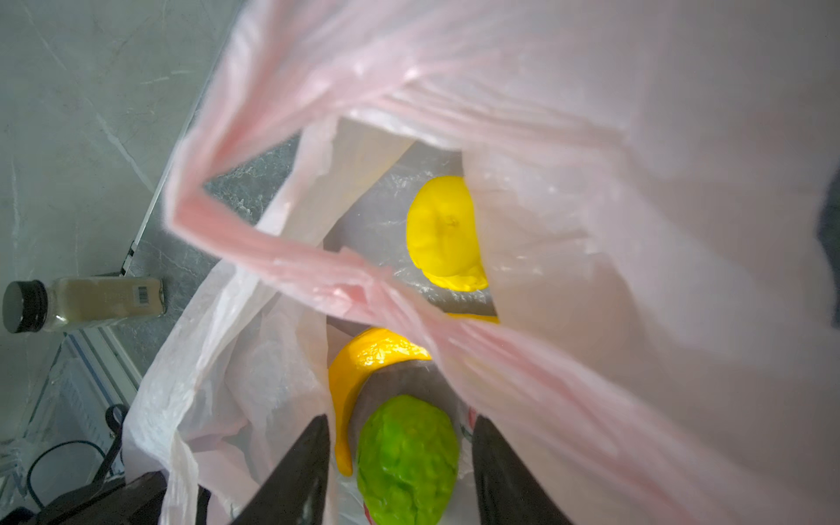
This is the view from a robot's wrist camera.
How far left or right, up or down, and forward or back must the fingertips move to reach the green bumpy toy fruit located at (407, 458)? Answer in a sentence.
You'd move 5 mm to the right, 89 mm down and 46 mm forward.
How far left or right, up or down, and forward or back must the fingertips move to reach the round yellow toy lemon located at (442, 232)? Answer in a sentence.
You'd move 26 mm to the right, 23 mm up and 103 mm forward.
For alignment with the long yellow toy banana located at (359, 364), would you move the gripper left or right? Answer in a sentence.
I'd say left.
how far ahead along the gripper direction is the long yellow toy banana located at (359, 364)
Tell me briefly.
Looks like 96 mm.
